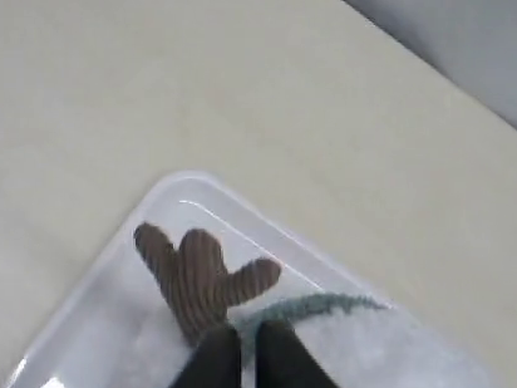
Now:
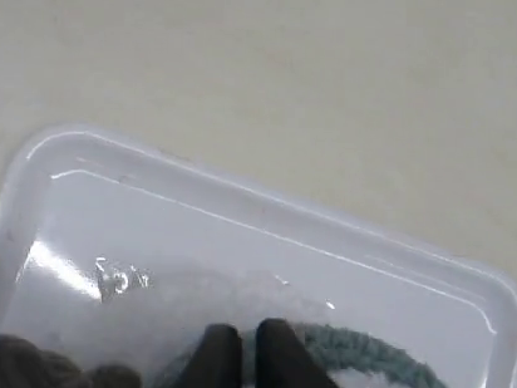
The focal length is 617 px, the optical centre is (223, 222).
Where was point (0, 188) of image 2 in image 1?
[137, 205]
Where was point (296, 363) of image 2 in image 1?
on the gripper
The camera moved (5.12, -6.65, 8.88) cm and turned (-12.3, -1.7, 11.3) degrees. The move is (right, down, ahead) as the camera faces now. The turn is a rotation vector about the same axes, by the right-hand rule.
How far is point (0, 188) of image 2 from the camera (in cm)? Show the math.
In image 1: (137, 205)
Lens distortion: small
Corrected for the turn = (137, 205) rotated by (12.3, 1.7, -11.3) degrees = (139, 87)
Parallax in x = 139 − 0 = 139 px
Pixels from centre = 139 − 223 = -84 px
Depth = (focal length × move right − pixels from centre × move ahead) / parallax = (617 × 5.12 − (-84) × 8.88) / 139 = (3159.04 − (-745.92)) / 139 = 3904.96 / 139 = 28.1 cm
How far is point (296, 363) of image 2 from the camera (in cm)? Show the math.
In image 1: it moves with the camera, so can't triangulate
Depth by eye ≈ 9.7 cm
